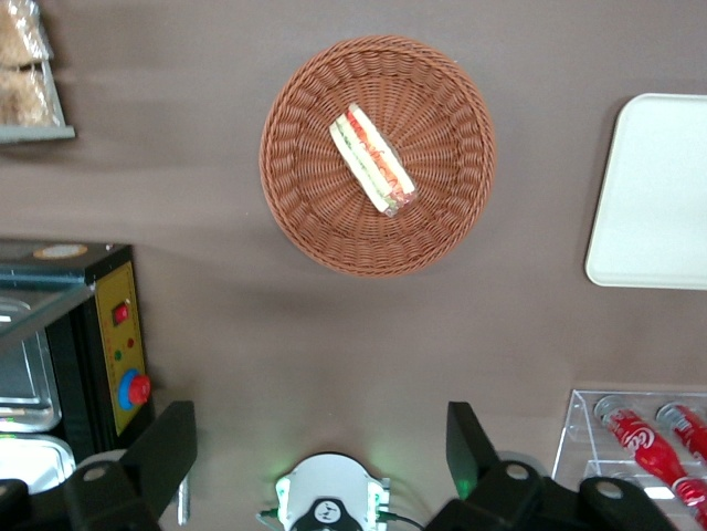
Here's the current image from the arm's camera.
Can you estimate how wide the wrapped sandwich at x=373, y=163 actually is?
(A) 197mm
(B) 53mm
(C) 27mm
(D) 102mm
B
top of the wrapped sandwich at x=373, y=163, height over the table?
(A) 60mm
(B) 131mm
B
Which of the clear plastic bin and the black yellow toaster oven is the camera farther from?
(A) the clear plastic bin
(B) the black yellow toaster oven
A
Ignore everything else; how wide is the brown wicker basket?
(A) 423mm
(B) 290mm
B
